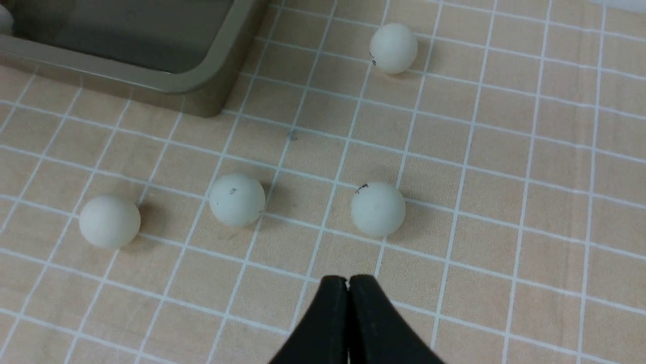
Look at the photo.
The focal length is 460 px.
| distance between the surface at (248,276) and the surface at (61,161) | 0.19 m |
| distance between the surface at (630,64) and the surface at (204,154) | 0.37 m |
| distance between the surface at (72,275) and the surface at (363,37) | 0.31 m |
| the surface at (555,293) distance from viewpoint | 0.32 m |
